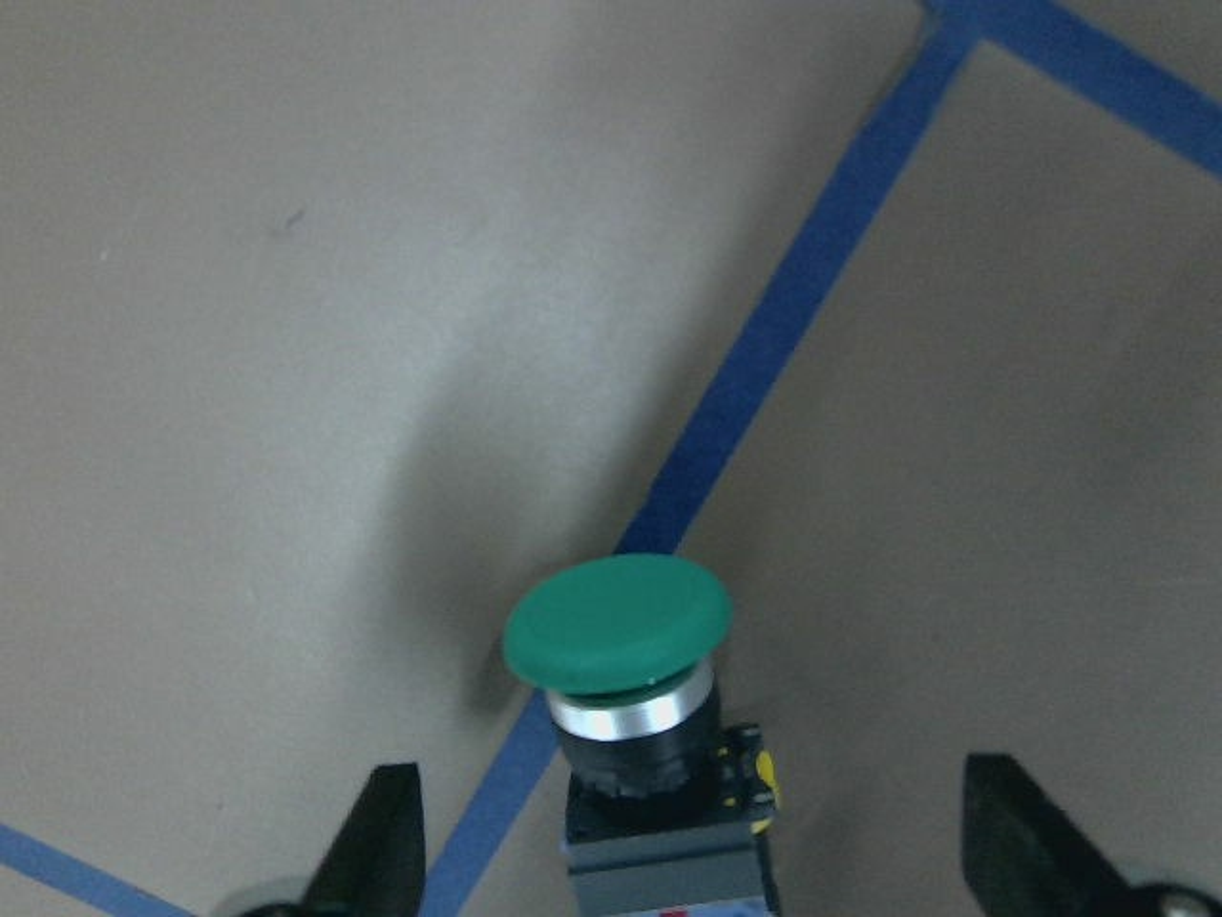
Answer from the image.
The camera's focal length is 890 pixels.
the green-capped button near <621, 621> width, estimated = 39 mm
